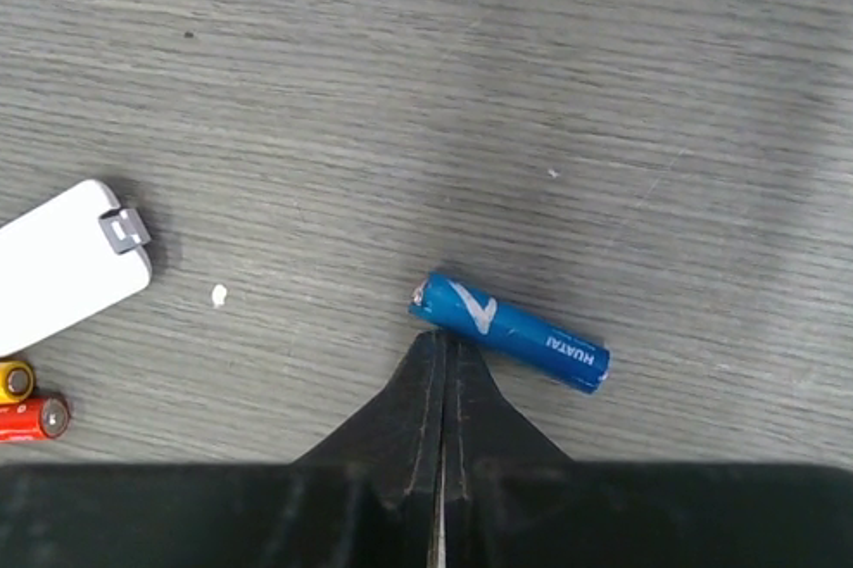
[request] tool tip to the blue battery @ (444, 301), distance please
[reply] My estimate: 1.5 centimetres.
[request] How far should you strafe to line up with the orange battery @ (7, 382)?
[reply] For the orange battery @ (7, 382): 10.7 centimetres left.
